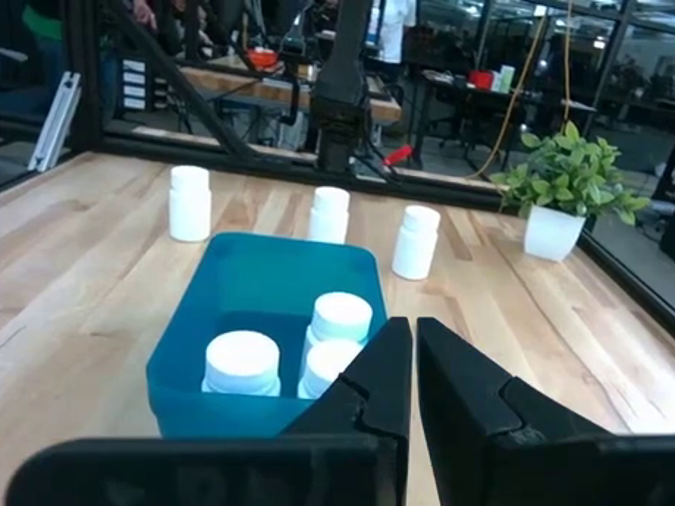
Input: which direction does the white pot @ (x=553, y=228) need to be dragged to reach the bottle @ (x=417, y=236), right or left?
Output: left
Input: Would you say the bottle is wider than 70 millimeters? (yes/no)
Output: no
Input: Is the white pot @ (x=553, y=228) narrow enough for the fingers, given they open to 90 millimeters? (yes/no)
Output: yes
